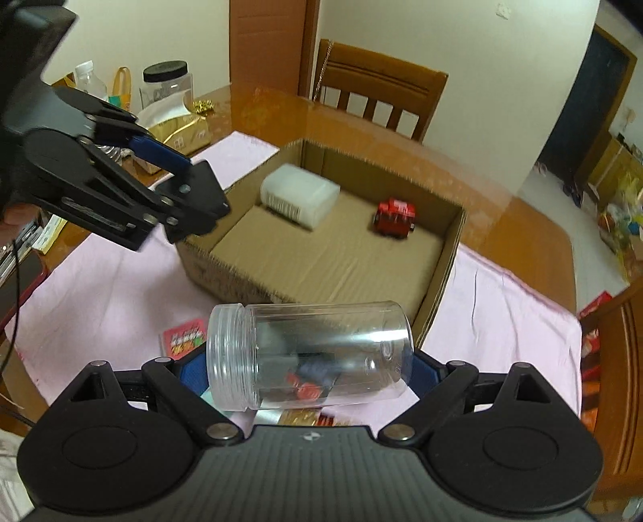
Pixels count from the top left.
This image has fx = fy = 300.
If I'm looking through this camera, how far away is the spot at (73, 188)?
It's roughly 9.3 centimetres from the lens.
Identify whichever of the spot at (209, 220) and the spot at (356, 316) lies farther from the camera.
The spot at (209, 220) is deeper.
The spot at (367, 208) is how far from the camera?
Looks like 41.4 centimetres.
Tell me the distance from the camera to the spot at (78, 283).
Close to 30.9 centimetres.
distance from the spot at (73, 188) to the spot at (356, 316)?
approx 13.7 centimetres
